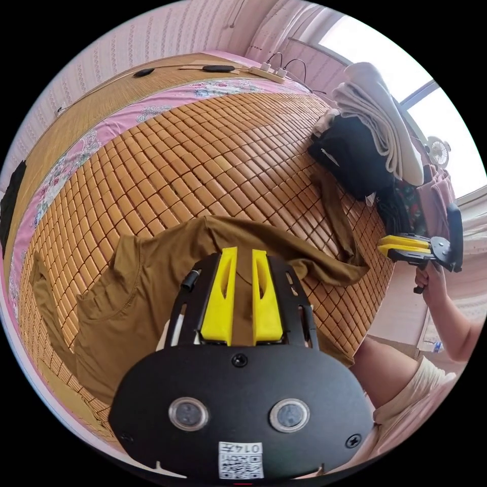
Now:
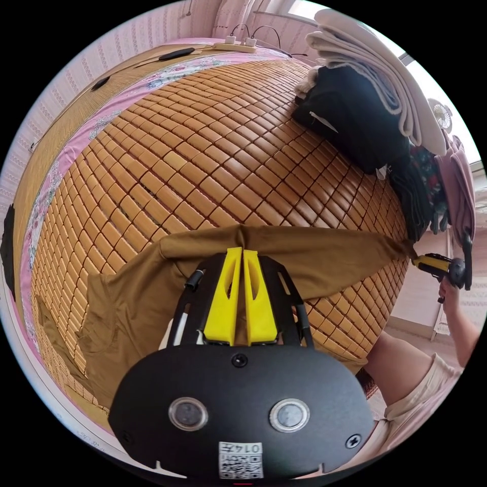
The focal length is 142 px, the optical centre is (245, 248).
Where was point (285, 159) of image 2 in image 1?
[294, 185]
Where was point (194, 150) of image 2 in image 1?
[228, 164]
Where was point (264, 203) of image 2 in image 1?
[276, 214]
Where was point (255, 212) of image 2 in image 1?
[268, 220]
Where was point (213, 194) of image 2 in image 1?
[241, 200]
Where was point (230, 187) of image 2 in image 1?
[254, 198]
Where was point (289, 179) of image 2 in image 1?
[296, 199]
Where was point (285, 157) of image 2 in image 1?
[293, 183]
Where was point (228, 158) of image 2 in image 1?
[254, 176]
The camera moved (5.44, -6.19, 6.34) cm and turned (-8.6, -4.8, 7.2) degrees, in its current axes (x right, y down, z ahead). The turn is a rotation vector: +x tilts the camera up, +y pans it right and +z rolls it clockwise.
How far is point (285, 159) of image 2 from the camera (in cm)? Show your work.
Same point in image 1: (294, 185)
Lens distortion: too large to triangulate
Estimated depth ≈ 25.9 cm
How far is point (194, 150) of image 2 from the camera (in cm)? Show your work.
Same point in image 1: (228, 164)
Lens distortion: too large to triangulate
Estimated depth ≈ 22.7 cm
